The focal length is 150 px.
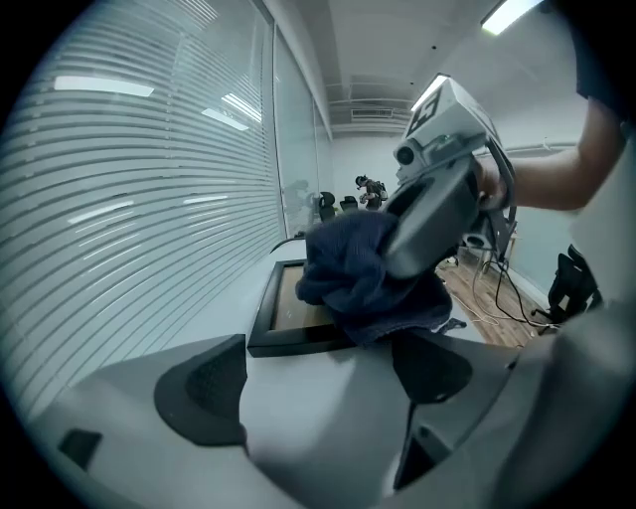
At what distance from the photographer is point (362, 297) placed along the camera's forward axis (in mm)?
96

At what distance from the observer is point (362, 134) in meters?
2.189

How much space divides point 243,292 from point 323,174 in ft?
6.107

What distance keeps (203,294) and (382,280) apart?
1.350 feet

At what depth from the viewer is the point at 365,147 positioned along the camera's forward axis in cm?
227.0

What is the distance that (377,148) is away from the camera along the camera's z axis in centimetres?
224.9

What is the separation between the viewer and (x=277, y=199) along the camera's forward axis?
0.708 m

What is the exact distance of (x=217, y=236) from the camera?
1.208ft

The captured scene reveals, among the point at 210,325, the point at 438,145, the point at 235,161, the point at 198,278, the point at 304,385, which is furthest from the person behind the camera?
the point at 235,161

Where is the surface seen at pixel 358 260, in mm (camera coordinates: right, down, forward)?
(25, 4, 94)

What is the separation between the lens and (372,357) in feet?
0.316

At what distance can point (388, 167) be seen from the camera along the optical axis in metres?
2.340

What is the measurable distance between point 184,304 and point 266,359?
311mm

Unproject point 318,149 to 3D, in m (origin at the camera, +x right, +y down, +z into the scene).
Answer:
(-0.008, -1.163, 1.454)

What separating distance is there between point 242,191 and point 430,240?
54.5 cm

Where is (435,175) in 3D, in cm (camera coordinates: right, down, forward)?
(10.5, -7.2, 10.6)

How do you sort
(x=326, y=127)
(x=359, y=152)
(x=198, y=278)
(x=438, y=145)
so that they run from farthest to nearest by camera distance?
(x=359, y=152) > (x=326, y=127) > (x=198, y=278) > (x=438, y=145)

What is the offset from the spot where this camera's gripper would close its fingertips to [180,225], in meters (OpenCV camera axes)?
(-0.319, -0.120, 0.152)

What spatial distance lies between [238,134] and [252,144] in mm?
85

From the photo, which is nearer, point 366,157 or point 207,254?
point 207,254

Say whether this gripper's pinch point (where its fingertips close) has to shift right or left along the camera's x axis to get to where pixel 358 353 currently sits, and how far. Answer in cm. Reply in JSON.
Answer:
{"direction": "right", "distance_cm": 2.2}

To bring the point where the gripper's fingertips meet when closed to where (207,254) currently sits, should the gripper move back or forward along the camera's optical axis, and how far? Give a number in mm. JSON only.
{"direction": "forward", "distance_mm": 227}

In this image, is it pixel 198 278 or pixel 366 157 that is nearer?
pixel 198 278

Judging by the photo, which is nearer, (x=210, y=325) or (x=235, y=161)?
(x=210, y=325)

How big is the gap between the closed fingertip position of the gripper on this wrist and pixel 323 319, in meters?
0.017

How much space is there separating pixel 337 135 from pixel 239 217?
273.6cm

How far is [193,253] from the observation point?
0.297m
